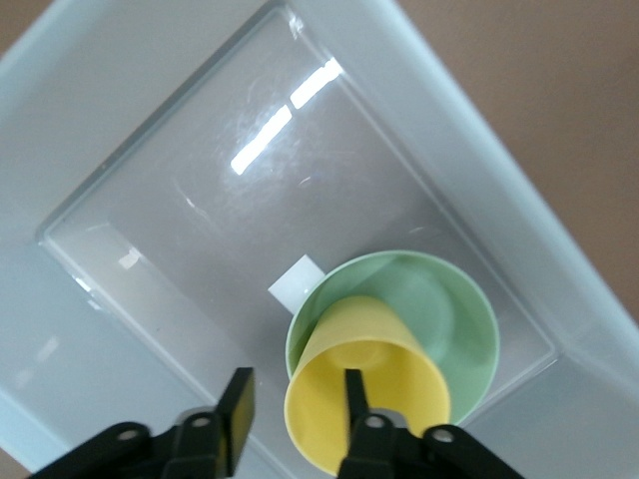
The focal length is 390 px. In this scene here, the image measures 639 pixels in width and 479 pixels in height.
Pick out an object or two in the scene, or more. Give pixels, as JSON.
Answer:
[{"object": "clear bin", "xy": [200, 200]}]

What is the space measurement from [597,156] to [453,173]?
0.096m

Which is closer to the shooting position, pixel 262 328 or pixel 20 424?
pixel 20 424

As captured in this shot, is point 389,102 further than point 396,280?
No

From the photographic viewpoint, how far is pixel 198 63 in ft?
0.728

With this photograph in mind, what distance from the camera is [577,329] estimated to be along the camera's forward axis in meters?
0.226

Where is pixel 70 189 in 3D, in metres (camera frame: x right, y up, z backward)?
(-0.155, 0.034, -0.236)

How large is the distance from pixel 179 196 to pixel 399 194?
13.7 cm

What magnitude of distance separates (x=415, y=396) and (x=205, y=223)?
0.162 m

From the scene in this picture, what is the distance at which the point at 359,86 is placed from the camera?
0.224m

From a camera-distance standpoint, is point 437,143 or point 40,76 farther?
point 437,143

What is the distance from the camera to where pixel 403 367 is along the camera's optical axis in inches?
9.24

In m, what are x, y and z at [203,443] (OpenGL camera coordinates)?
(-0.033, -0.054, -0.105)

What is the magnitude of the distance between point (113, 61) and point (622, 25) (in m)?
0.271

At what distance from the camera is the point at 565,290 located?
0.668ft

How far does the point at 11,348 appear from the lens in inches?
7.97

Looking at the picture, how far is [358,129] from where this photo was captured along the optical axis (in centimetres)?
23.1

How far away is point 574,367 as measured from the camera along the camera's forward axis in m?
0.259
